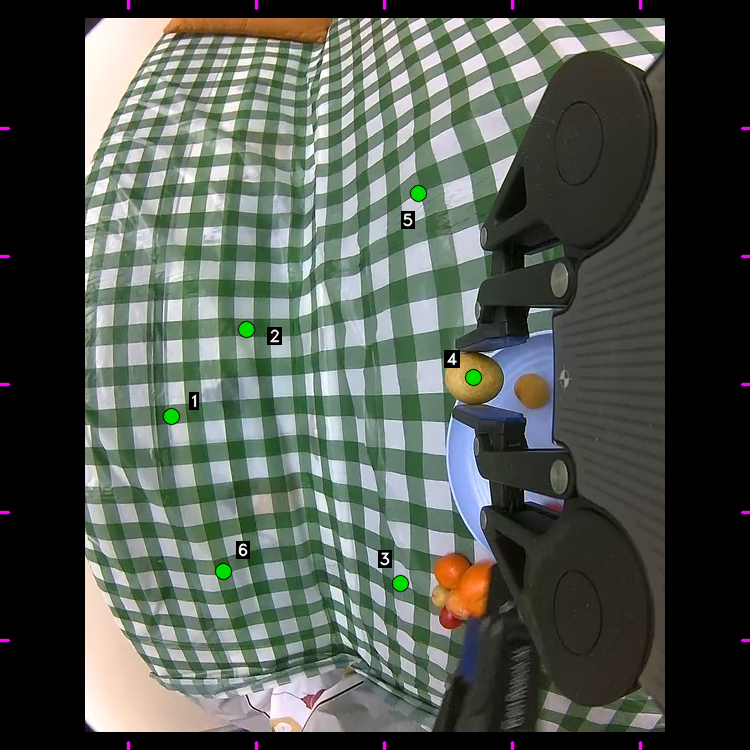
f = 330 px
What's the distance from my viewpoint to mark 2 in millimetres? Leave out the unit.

474

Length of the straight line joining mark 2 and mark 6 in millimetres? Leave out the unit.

381

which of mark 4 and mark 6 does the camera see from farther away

mark 6

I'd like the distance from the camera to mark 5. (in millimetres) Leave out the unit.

317

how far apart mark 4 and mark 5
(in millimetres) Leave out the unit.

275

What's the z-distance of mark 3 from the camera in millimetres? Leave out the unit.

368

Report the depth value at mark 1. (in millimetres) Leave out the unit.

415

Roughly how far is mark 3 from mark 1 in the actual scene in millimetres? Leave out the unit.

391

